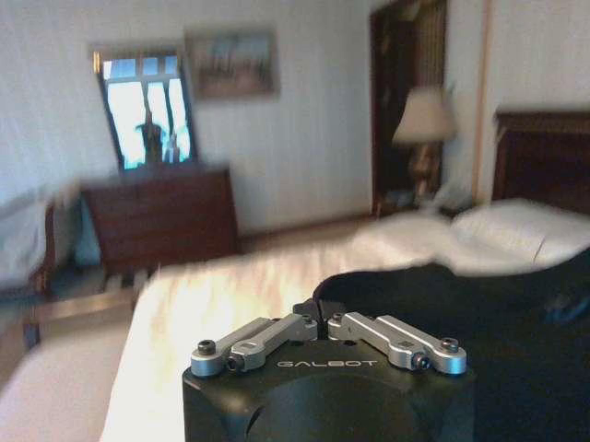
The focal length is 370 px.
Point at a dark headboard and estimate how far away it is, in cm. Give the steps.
Pixel: (544, 145)
Opposite edges: (541, 110), (541, 202)
Size in pixels = 202 - 110 = 92 px
Physical size ≈ 49.1 cm
Distance from the camera = focal length · physical size / size in pixels = 370 · 49.1 / 92 = 197.5 cm
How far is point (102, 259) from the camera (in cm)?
300.8
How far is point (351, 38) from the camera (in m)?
3.541
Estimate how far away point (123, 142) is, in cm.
320.6
